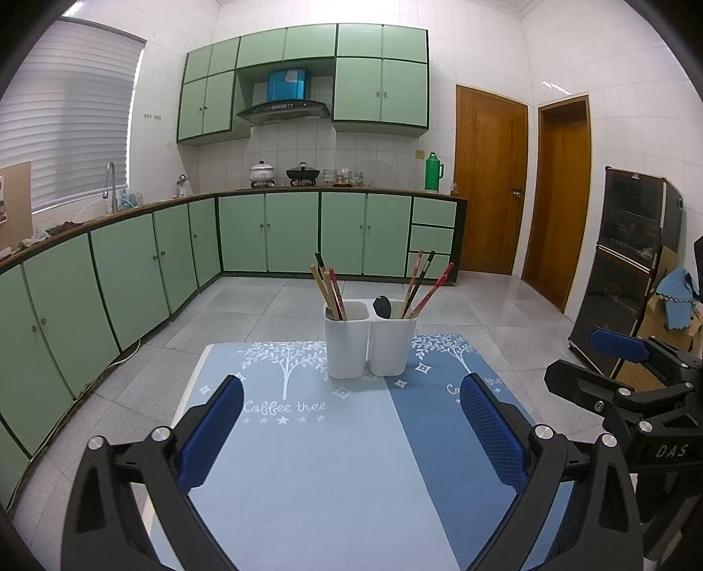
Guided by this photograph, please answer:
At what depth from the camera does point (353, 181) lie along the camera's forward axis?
2046 mm

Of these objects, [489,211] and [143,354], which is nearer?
[143,354]

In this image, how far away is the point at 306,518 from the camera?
224 millimetres

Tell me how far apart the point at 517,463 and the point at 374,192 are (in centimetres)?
209.9

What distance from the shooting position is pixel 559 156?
6.027 feet

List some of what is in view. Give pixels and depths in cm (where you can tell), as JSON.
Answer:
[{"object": "black spoon", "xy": [382, 306], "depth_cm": 45.9}, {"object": "blue table mat", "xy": [334, 461], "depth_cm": 30.4}, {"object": "dark cabinet", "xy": [632, 263]}, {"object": "white two-compartment utensil holder", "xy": [375, 338], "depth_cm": 42.7}]

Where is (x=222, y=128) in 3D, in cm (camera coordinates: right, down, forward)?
(-114.6, -151.0, 183.0)

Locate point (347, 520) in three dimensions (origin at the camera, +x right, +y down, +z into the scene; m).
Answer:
(-0.004, 0.249, 0.226)

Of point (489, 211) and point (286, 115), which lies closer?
point (286, 115)

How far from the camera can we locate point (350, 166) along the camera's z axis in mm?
2371

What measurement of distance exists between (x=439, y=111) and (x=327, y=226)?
5.389 ft

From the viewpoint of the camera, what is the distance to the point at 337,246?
216.9 centimetres

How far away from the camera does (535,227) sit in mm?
2339

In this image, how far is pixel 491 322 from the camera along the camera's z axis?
1698mm

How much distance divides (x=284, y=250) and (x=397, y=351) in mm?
1942

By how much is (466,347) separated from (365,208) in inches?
66.54

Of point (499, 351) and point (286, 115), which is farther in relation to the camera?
point (286, 115)

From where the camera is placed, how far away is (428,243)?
2.113m
